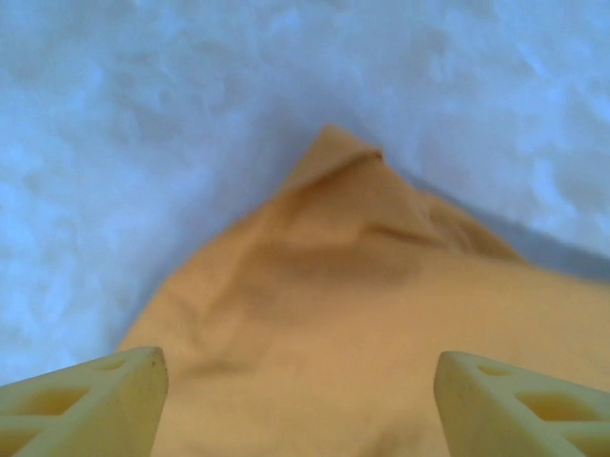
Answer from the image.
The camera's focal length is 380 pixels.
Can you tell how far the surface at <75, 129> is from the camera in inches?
6.8
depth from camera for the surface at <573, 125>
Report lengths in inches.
7.7
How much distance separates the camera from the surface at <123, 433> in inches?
2.9
